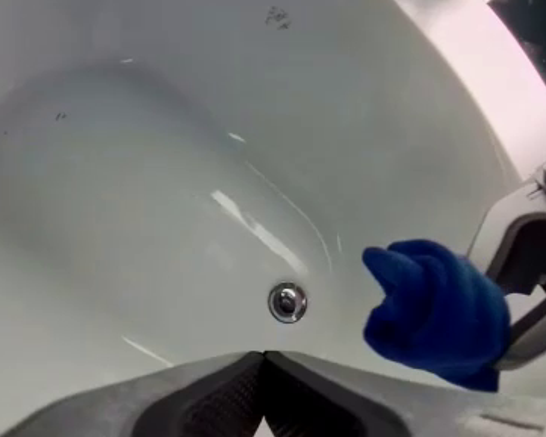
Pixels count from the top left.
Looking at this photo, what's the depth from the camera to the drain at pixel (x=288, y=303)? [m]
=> 0.352 m
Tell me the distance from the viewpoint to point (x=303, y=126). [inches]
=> 14.4 in
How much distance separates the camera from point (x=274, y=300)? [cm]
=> 34.8 cm
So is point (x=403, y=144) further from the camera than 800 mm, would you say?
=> no
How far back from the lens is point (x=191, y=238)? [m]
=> 0.338 m
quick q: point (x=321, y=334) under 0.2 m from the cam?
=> no
